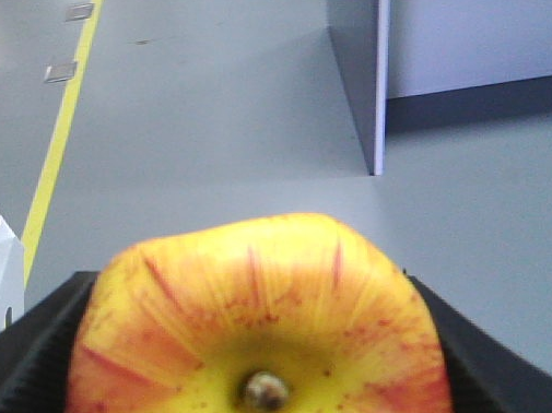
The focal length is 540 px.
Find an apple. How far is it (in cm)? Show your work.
Pixel: (260, 338)
Endpoints: (78, 334), (436, 334)
Size in pixels = 436 − 78 = 358 px
Real size ≈ 5.9 cm
Distance from the camera = focal length × real size ÷ size in pixels = 540 × 5.9 ÷ 358 = 8.9 cm
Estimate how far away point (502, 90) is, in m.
1.699
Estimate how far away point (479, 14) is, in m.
1.557
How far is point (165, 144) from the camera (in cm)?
176.8
